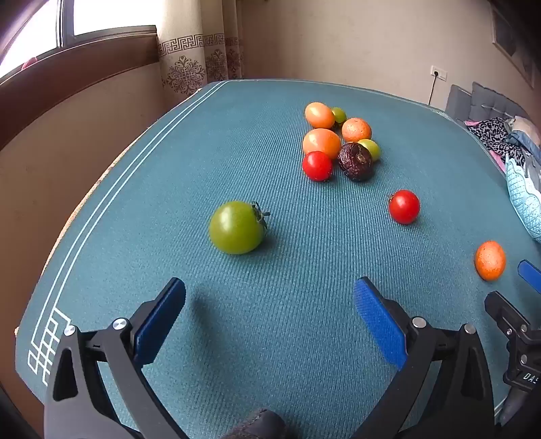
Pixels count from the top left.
Input: what is distance of the teal mat near (270, 270) to the camera
Report lengths in cm. Answer in JSON.
Output: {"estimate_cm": 13.0}
Input: what is distance of the dark wrinkled fruit near (355, 161) to the camera
Report lengths in cm. Answer in JSON.
Output: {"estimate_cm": 17.5}
Input: what is distance of the green tomato near (236, 227) to the camera
Report lengths in cm. Answer in JSON.
Output: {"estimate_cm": 11.3}
Input: what is distance of the lone red tomato near (404, 207) to the camera
Report lengths in cm. Answer in JSON.
Output: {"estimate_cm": 14.2}
